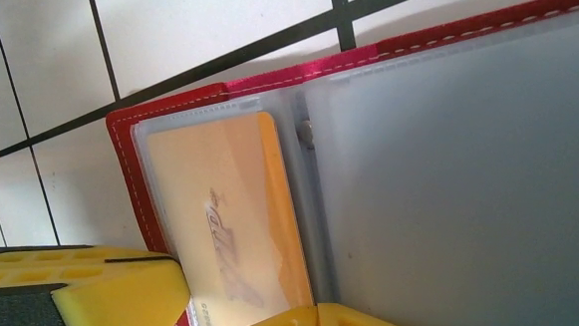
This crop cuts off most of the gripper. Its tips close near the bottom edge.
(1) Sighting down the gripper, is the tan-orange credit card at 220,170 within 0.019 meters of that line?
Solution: No
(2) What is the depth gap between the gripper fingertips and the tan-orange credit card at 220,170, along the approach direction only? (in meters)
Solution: Approx. 0.024 meters.
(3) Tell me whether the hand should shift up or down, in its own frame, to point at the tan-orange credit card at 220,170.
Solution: Up.
